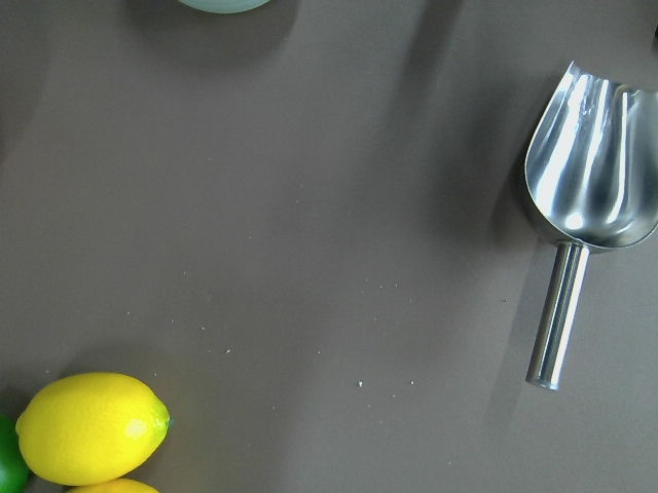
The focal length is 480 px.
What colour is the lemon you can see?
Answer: The lemon is bright yellow.
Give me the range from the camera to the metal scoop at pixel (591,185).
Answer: Maybe 33.9 centimetres.
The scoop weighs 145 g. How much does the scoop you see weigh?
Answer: It weighs 145 g.
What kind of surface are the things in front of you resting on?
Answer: They are resting on a plain, flat grey surface with a few small specks on it.
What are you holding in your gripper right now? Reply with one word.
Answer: Nothing
